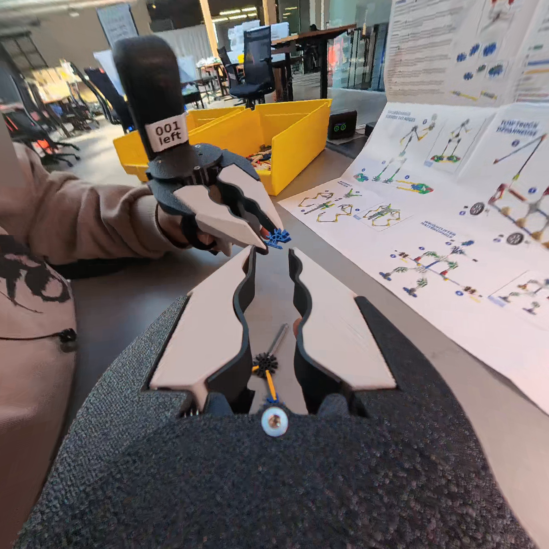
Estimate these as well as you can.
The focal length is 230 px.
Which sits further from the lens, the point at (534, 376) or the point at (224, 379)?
The point at (534, 376)
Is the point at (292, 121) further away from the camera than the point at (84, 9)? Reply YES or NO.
NO
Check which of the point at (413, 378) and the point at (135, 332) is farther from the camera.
The point at (135, 332)
